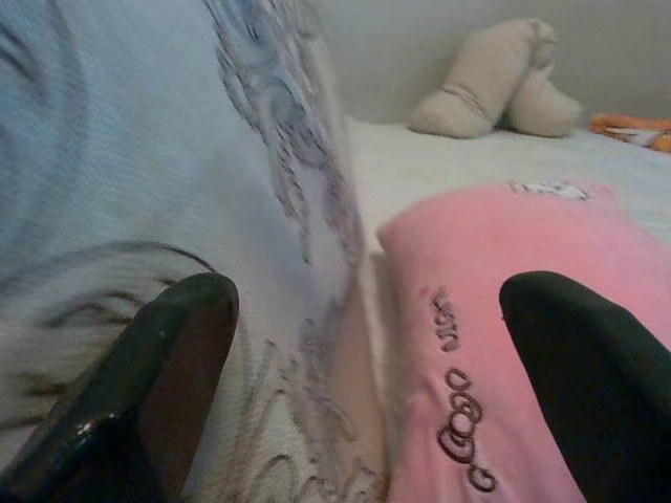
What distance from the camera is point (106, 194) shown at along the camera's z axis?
0.094 metres

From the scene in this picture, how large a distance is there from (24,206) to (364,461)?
0.771ft

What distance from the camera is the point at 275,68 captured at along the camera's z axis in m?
0.224

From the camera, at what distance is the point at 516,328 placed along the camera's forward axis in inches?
3.93

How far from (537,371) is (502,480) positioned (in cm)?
16.3

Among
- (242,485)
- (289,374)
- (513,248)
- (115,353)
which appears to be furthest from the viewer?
(513,248)

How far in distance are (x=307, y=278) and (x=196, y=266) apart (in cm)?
10.4

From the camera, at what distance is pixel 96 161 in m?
0.093

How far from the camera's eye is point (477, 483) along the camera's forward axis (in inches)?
8.63

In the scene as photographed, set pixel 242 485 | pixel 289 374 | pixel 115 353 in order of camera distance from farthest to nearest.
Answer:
pixel 289 374 → pixel 242 485 → pixel 115 353

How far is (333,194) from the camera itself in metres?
0.322

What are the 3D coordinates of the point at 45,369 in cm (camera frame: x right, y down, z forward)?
(-5.4, 2.2, 7.9)

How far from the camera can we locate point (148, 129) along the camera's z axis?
0.109m

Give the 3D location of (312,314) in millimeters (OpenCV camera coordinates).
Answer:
(-13, 33, 221)

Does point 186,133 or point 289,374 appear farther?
point 289,374

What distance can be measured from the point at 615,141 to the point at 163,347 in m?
1.328

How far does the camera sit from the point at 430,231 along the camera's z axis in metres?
0.410

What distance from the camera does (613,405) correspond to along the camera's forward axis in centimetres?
6.5

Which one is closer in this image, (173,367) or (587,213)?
(173,367)

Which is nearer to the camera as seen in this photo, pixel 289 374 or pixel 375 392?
pixel 289 374

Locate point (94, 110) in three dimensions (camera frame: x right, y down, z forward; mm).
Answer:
(-54, -31, 94)

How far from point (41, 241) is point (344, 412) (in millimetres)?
210

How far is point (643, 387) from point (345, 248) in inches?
11.55
